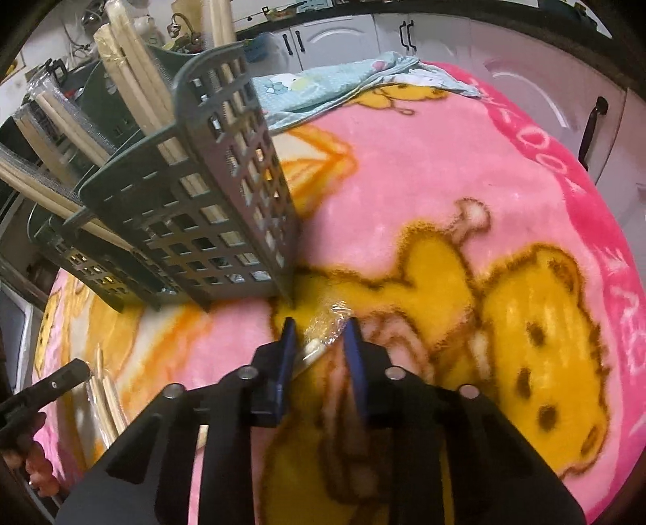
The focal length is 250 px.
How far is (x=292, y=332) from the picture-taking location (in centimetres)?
11.3

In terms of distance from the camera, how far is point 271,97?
27.9 cm

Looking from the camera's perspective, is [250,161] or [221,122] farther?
[250,161]

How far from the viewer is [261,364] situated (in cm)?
8.6

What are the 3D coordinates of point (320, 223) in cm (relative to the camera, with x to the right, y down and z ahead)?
(0.0, -2.7, 16.0)

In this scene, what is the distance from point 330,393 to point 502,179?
0.187 m

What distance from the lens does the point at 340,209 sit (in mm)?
162

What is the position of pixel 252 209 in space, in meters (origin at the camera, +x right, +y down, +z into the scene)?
(-0.027, -0.022, 0.095)

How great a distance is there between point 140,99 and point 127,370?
7.07 inches

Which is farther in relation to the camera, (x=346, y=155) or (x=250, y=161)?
(x=346, y=155)

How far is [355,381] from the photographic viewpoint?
0.283ft

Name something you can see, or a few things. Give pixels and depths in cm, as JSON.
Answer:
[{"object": "light blue cloth", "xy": [323, 88], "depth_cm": 25.8}, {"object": "dark green slotted caddy", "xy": [210, 226], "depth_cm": 8.6}]

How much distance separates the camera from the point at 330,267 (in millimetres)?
140

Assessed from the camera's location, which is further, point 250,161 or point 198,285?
point 198,285

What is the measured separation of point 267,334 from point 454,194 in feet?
0.487

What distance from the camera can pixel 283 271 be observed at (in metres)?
0.126

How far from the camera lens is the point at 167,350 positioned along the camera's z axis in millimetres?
134

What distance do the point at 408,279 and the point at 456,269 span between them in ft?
0.094
